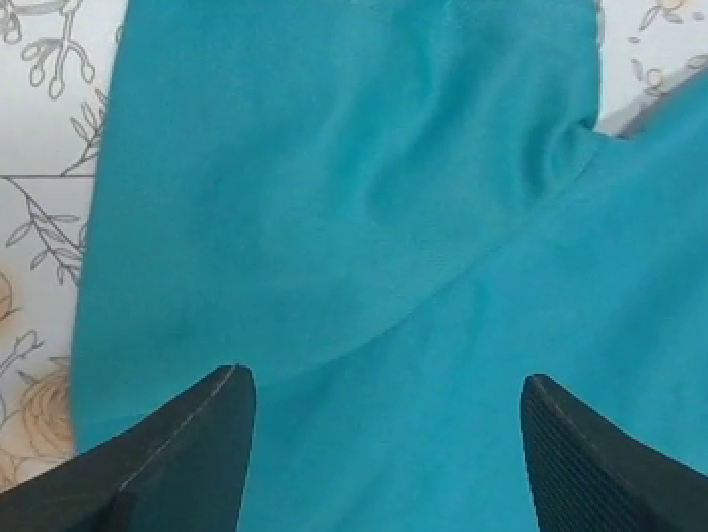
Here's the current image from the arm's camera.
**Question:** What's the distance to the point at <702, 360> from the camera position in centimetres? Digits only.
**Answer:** 25.9

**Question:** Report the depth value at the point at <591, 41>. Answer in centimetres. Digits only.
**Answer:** 22.8

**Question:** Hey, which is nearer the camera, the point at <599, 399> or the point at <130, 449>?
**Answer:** point at <130, 449>

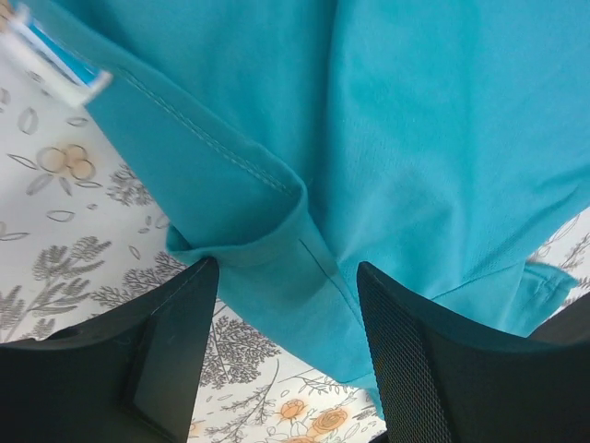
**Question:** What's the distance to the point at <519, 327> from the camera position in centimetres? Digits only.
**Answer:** 23.8

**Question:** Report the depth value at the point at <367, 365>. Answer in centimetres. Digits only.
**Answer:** 20.4

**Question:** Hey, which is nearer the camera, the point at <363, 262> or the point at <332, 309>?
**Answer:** point at <363, 262>

